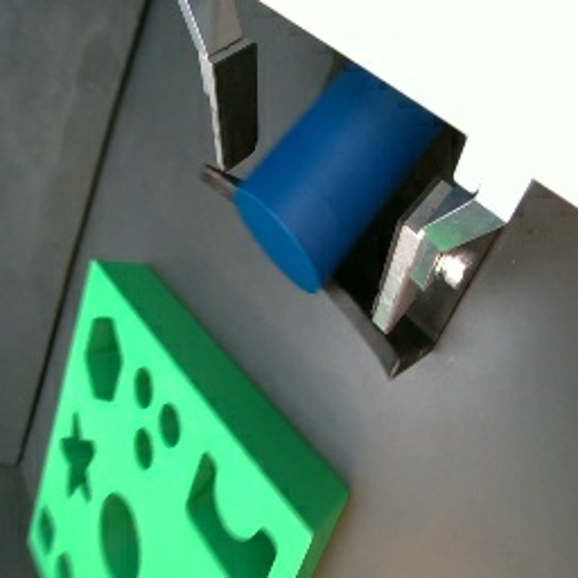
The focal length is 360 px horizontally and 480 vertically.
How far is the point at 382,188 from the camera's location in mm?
146

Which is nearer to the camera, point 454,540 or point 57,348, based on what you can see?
point 454,540

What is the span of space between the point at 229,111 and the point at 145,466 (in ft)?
0.640

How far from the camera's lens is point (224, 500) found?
0.203 m

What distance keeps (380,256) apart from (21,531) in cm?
48.4

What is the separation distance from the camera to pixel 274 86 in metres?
0.248

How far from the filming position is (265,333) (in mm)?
250

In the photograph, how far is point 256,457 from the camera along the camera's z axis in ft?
0.647

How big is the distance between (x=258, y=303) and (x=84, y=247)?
0.783 ft

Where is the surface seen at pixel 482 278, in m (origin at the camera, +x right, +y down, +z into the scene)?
(0.101, -0.005, 0.177)

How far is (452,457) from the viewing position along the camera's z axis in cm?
18.4

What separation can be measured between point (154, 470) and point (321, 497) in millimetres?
115

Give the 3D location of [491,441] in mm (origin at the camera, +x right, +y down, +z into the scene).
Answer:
(104, 56, 174)

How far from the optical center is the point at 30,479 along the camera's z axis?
444 millimetres

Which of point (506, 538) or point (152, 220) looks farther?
point (152, 220)

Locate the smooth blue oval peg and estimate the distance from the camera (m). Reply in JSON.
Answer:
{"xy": [342, 177], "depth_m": 0.138}

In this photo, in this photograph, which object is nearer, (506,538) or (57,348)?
(506,538)

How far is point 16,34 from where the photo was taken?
311 millimetres
